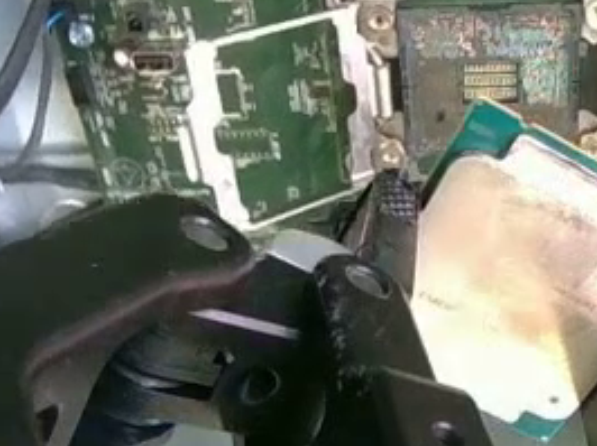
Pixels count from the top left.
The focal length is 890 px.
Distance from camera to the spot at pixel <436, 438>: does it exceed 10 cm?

no

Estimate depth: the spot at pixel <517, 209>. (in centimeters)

13.4 cm

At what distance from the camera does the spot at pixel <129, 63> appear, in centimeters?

32.2 cm

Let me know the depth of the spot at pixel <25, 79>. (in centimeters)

34.8 cm

